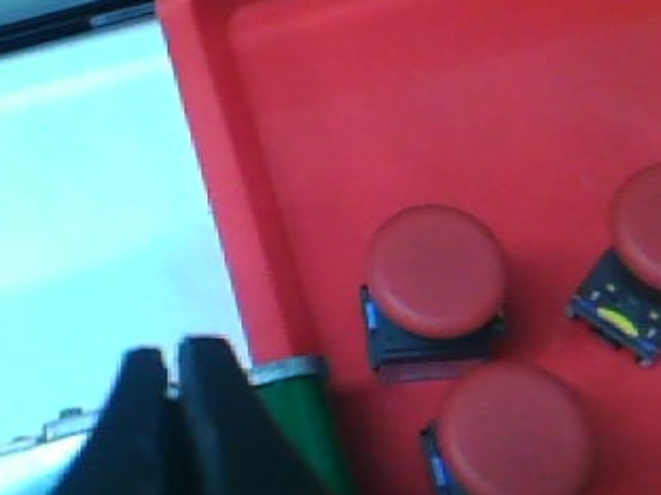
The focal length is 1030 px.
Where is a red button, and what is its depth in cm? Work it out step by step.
Position in the image: (515, 438)
Edges: (466, 489), (568, 387)
Apparent size = √((568 − 466)² + (489 − 387)²) = 144 px
Actual size ≈ 3.5 cm
Depth = focal length × actual size / apparent size = 1030 × 3.5 / 144 = 25.0 cm
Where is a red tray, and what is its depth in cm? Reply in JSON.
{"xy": [492, 39], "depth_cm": 38.2}
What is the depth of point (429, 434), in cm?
30.5
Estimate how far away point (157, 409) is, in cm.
9.7
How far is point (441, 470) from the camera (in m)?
0.293
